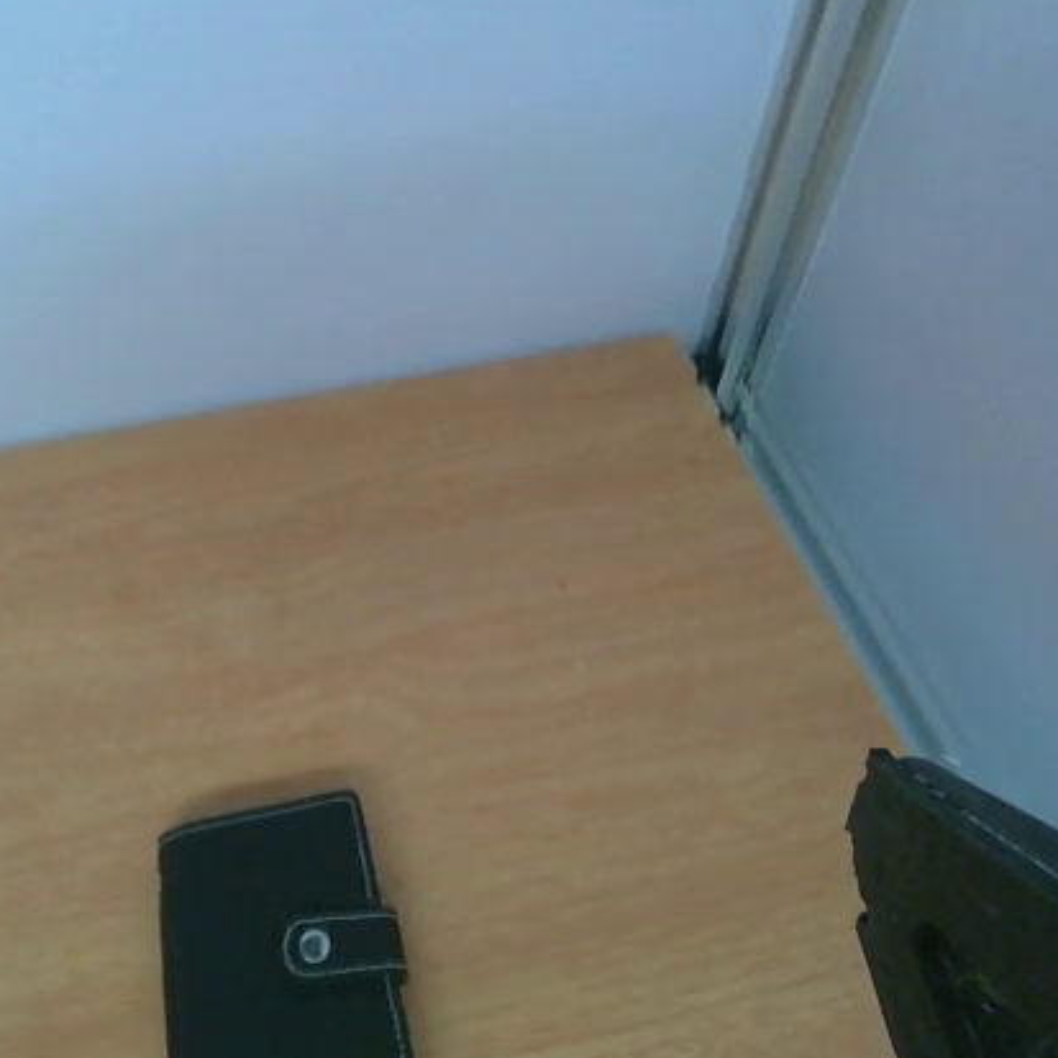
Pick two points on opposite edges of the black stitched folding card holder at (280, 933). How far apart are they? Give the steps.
Actual size ≈ 7.8 cm
Edge pixels: (162, 946), (397, 932)
Size in pixels = √((397 - 162)² + (946 - 932)²) = 235 px
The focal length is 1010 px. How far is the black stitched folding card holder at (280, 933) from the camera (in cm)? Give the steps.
Depth = focal length × actual size / size in pixels = 1010 × 7.8 / 235 = 33.5 cm
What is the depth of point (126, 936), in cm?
35.0
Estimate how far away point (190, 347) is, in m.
0.491
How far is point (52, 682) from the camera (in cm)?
41.5
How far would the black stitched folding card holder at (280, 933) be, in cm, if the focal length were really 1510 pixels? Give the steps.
Depth = focal length × actual size / size in pixels = 1510 × 7.8 / 235 = 50.1 cm
